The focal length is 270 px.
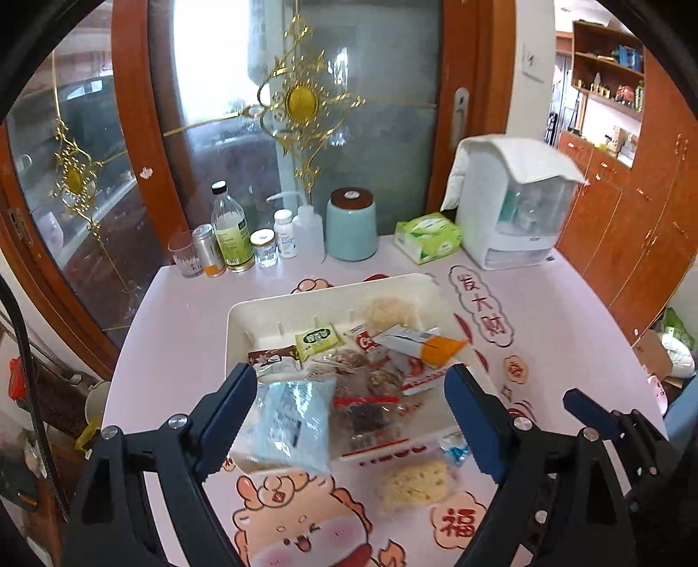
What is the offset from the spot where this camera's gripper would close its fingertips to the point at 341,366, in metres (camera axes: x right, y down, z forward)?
(-0.008, 0.064, 0.237)

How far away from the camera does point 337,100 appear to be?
43.6 centimetres

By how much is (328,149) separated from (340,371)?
1.459ft

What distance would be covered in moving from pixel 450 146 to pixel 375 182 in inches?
8.04

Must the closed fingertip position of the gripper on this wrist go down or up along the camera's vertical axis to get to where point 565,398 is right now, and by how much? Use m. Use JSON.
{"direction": "down", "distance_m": 0.043}

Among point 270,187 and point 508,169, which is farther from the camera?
point 270,187

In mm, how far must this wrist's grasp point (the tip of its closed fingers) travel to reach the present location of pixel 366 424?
213

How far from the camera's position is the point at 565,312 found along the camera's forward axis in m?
0.464

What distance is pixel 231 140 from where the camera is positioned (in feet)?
1.474

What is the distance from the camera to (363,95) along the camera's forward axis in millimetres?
435

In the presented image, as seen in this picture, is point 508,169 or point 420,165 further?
point 420,165

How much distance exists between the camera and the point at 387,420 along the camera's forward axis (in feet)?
1.005

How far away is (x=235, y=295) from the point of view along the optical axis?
516 millimetres

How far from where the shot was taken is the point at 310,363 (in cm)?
40.4

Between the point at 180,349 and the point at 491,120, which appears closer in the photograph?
the point at 180,349

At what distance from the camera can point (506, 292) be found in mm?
509

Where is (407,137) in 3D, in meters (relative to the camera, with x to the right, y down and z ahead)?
(0.135, -0.357, 0.518)

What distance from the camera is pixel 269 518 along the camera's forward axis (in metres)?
0.240

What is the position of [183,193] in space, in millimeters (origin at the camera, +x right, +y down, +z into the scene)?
(-374, -234, 499)

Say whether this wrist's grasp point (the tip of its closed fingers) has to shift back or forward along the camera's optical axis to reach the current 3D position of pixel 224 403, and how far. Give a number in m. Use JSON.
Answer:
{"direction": "back", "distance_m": 0.047}

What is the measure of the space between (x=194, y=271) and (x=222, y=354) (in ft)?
0.818

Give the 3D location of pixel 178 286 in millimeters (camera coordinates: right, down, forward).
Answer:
(-393, -21, 537)

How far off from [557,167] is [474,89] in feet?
0.832

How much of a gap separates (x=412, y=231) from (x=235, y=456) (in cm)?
51.3

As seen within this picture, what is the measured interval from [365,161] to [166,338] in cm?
56.3
